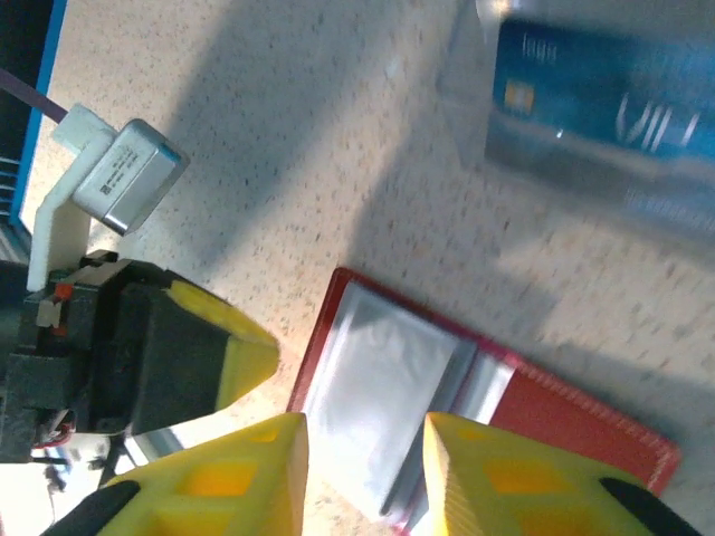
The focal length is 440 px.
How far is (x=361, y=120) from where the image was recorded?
229 millimetres

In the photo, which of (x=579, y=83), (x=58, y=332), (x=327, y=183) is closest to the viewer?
(x=579, y=83)

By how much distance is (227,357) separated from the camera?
0.191 metres

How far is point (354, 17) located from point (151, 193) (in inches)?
5.76

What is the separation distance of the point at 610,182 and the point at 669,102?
3.3cm

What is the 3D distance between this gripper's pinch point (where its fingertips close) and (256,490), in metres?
0.036

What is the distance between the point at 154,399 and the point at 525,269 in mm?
162

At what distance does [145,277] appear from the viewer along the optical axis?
0.204 m

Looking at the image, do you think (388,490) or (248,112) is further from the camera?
(248,112)

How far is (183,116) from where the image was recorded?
0.327 metres

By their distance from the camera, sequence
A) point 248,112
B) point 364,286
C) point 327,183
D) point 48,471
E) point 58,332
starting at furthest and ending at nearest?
point 48,471
point 248,112
point 327,183
point 364,286
point 58,332

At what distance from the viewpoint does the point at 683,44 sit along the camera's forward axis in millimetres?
112

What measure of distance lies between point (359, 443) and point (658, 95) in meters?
0.178

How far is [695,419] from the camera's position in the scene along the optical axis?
143 millimetres

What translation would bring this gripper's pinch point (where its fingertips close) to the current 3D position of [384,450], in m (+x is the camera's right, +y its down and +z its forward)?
(0.010, 0.047, 0.107)

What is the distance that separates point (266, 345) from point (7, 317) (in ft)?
0.332

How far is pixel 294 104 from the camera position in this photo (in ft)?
0.849

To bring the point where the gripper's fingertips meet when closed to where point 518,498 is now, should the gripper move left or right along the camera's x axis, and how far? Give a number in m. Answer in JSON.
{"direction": "right", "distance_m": 0.020}

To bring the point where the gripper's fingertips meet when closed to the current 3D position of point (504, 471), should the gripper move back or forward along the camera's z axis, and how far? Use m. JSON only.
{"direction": "back", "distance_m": 0.023}

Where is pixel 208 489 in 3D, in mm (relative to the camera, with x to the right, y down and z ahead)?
(-25, 36, 72)

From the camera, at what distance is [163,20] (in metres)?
0.350

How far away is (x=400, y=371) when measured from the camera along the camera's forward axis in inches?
7.71

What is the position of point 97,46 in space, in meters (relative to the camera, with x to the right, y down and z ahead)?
(-0.254, -0.220, 0.420)

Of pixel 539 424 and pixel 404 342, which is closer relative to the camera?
pixel 539 424

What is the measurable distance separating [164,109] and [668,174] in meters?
0.341

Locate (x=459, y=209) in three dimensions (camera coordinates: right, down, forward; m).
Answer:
(0.045, -0.028, 0.195)

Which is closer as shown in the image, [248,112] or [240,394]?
[240,394]
